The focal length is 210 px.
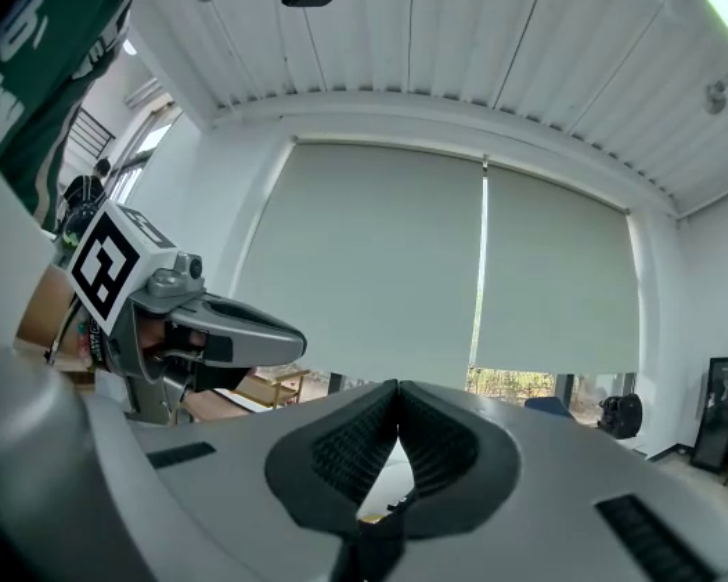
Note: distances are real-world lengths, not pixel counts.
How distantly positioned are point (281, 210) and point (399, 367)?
1.578 meters

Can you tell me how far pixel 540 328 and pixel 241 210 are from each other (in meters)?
2.520

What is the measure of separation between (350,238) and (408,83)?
1481mm

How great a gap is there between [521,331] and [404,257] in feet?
3.375

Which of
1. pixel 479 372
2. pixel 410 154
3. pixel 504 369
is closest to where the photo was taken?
pixel 504 369

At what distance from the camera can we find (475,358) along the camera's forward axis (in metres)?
1.292

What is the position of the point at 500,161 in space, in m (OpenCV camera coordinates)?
(1.222, -1.197, 1.453)

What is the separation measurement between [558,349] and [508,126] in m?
1.918

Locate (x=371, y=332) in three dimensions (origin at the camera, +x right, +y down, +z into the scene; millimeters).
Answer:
(50, 286, 1433)

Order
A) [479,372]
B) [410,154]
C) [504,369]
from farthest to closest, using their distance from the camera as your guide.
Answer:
[410,154]
[479,372]
[504,369]

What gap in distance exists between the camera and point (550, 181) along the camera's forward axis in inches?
54.55

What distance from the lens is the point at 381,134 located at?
62.35 inches

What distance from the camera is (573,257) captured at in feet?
4.132

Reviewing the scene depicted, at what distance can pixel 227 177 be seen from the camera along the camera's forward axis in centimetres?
164.4

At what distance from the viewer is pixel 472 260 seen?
140.4 cm

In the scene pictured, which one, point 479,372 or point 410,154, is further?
point 410,154

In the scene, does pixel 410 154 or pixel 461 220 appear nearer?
pixel 461 220

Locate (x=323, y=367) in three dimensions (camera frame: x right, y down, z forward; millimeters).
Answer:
(-291, 531, 1444)

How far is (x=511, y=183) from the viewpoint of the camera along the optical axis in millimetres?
1452

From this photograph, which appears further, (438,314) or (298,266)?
(298,266)

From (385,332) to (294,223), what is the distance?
45.08 inches

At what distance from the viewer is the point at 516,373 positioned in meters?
1.386

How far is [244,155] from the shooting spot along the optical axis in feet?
5.474
